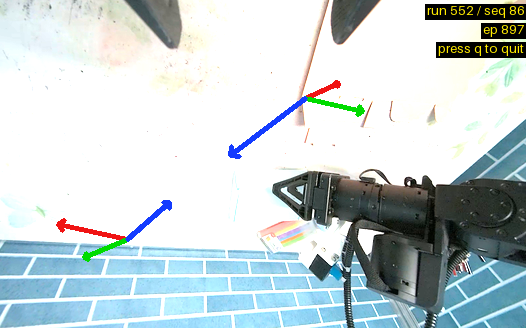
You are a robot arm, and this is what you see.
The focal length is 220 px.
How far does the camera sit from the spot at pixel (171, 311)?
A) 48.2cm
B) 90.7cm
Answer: A)
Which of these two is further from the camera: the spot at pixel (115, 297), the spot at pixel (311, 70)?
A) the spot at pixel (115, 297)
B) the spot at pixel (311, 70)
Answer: A)
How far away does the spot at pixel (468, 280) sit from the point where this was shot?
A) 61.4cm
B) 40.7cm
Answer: A)
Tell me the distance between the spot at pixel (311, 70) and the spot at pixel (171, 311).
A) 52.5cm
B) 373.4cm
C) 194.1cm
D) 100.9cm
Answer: A)
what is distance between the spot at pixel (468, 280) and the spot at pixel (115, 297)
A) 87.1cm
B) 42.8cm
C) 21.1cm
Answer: A)
